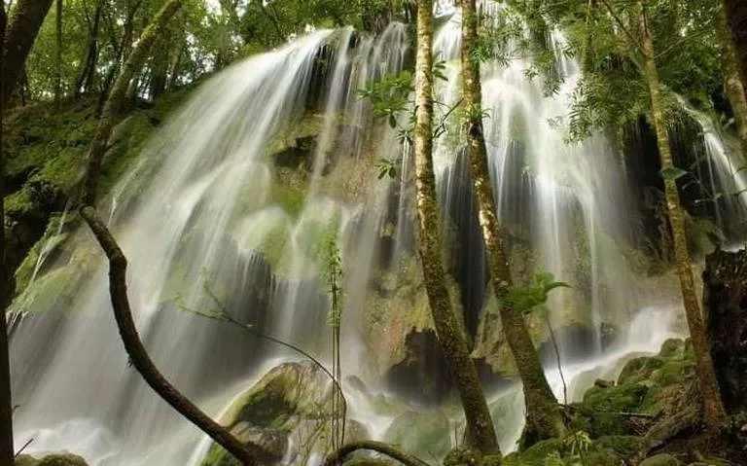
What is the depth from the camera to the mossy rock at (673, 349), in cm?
724.2
